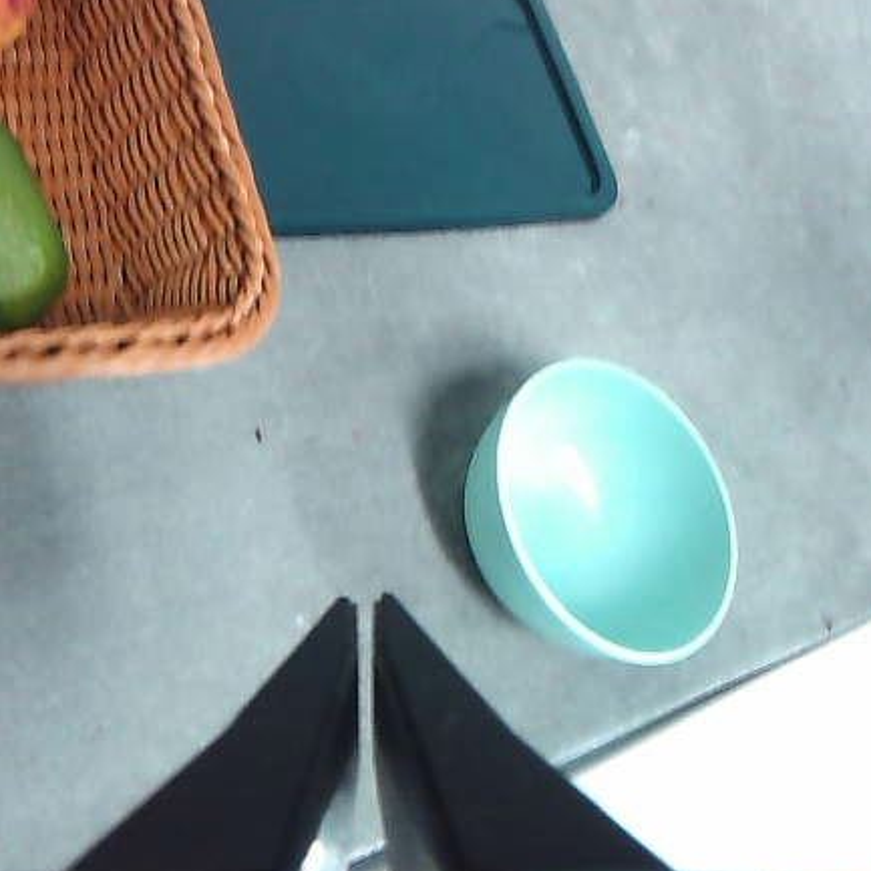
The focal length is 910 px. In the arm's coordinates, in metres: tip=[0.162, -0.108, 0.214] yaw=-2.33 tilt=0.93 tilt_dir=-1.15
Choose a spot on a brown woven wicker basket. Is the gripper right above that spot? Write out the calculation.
Brown woven wicker basket: at (194, 222)
Going straight down, the gripper lands at: (79, 770)
Offset right in the picture ≈ 0.005 m
Offset up in the picture ≈ 0.174 m
Picture right, in the arm's axes = (cos(yaw), sin(yaw)) = (cos(-2.33), sin(-2.33)) = (-0.688, -0.725)
Picture up, in the arm's axes = (-sin(yaw), cos(yaw)) = (0.725, -0.688)
Move = offset right × picture right + offset up × picture up = 0.005 × (-0.688, -0.725) + 0.174 × (0.725, -0.688) = (0.123, -0.123) m
Target = tip + move = (0.162, -0.108) + (0.123, -0.123) = (0.285, -0.231) m
Length of the move = √(0.123² + (-0.123)²) = 0.174 m
Lined up (within 0.02 m)? 0.174 ≥ 0.02, so no
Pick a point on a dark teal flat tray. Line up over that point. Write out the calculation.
Dark teal flat tray: at (393, 89)
Going straight down, the gripper lands at: (79, 770)
Offset right in the picture ≈ 0.105 m
Offset up in the picture ≈ 0.319 m
Picture right, in the arm's axes = (cos(yaw), sin(yaw)) = (cos(-2.33), sin(-2.33)) = (-0.688, -0.725)
Picture up, in the arm's axes = (-sin(yaw), cos(yaw)) = (0.725, -0.688)
Move = offset right × picture right + offset up × picture up = 0.105 × (-0.688, -0.725) + 0.319 × (0.725, -0.688) = (0.159, -0.296) m
Target = tip + move = (0.162, -0.108) + (0.159, -0.296) = (0.321, -0.404) m
Length of the move = √(0.159² + (-0.296)²) = 0.336 m
Lined up to begin with (within 0.02 m)? 0.336 ≥ 0.02, so no
